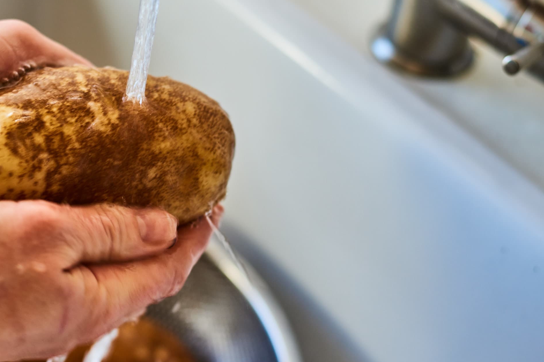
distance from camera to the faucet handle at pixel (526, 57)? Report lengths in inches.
20.4 inches.
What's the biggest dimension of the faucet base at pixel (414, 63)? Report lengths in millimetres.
Roughly 59 millimetres at its longest.
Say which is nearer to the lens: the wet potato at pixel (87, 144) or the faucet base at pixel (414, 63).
It looks like the wet potato is nearer.
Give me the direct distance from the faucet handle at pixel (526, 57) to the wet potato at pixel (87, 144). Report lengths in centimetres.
Close to 22.4 centimetres.
